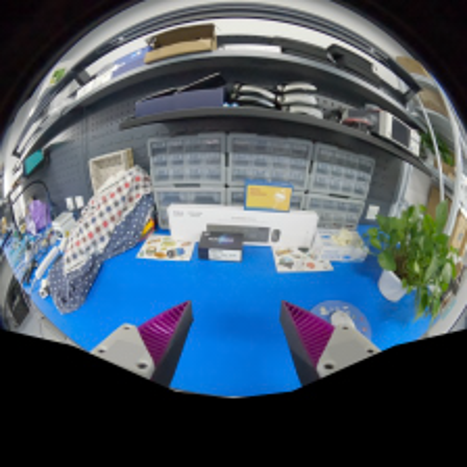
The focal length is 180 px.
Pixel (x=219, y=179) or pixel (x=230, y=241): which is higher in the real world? Pixel (x=219, y=179)
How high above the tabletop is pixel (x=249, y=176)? Approximately 9.3 inches
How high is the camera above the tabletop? Approximately 15.8 inches
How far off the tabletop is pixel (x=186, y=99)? Approximately 19.6 inches
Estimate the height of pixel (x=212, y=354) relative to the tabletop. Approximately 0.0 inches
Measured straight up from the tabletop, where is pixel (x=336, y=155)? Approximately 13.7 inches
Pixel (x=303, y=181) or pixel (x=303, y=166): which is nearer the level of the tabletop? Pixel (x=303, y=181)
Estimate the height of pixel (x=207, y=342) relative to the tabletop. Approximately 0.0 inches
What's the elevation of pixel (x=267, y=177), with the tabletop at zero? Approximately 9.2 inches
